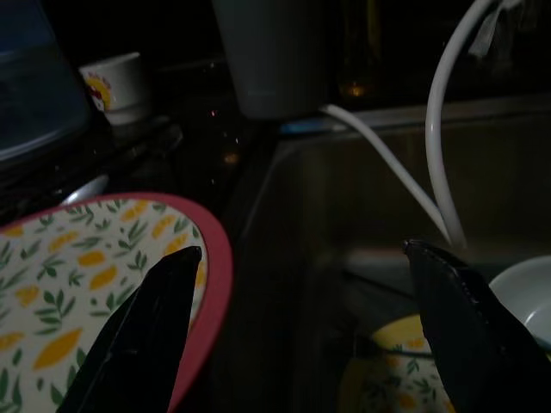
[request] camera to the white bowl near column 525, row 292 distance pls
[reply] 12.7 in
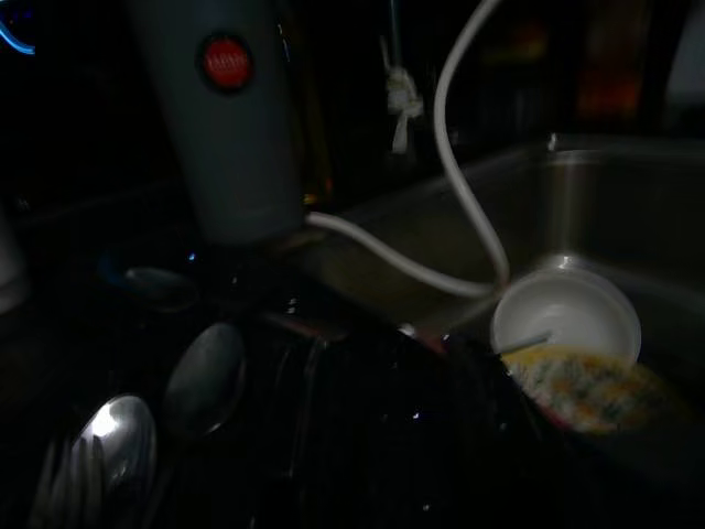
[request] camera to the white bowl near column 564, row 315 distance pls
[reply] 20.6 in
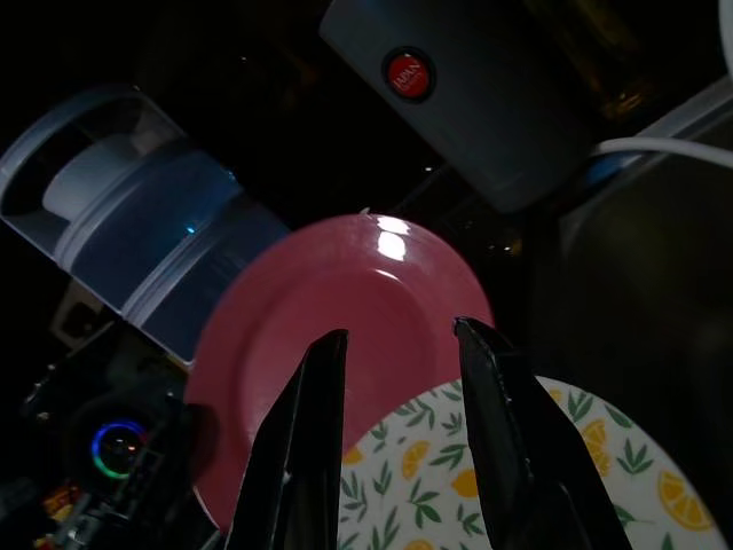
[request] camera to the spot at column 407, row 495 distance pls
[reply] 7.3 in
